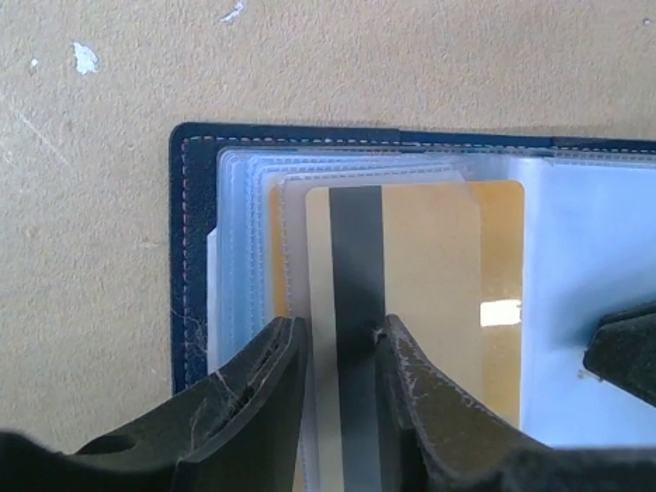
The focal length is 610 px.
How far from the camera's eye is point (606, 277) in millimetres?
169

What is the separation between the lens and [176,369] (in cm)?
16.2

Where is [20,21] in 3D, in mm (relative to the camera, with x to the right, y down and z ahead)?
(-70, -51, 140)

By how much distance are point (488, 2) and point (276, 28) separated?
58 mm

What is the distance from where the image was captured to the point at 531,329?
16.8 centimetres

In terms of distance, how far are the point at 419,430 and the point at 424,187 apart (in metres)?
0.08

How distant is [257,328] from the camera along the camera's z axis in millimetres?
156

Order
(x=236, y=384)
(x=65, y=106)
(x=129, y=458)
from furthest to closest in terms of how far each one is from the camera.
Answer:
1. (x=65, y=106)
2. (x=236, y=384)
3. (x=129, y=458)

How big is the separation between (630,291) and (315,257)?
0.09 metres

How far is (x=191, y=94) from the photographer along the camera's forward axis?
0.15 meters

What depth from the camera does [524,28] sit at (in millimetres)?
161

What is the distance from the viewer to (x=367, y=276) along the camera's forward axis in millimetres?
151

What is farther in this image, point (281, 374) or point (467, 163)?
point (467, 163)

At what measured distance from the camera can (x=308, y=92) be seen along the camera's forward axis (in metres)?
0.15

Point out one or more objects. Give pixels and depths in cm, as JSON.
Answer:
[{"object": "gold credit card", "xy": [424, 266], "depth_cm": 15.2}]

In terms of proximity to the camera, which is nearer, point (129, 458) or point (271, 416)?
point (129, 458)

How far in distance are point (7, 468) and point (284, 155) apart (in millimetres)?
125

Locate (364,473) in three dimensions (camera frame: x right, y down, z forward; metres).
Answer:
(0.010, 0.060, 0.162)
